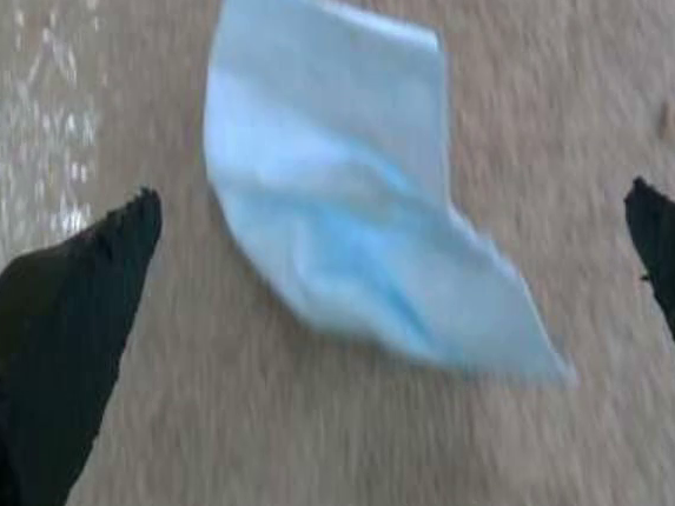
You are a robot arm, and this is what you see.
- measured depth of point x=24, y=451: 7.6 centimetres
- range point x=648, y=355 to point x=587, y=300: 2.5 centimetres
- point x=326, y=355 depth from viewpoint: 18.5 centimetres
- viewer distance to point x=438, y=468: 18.4 centimetres
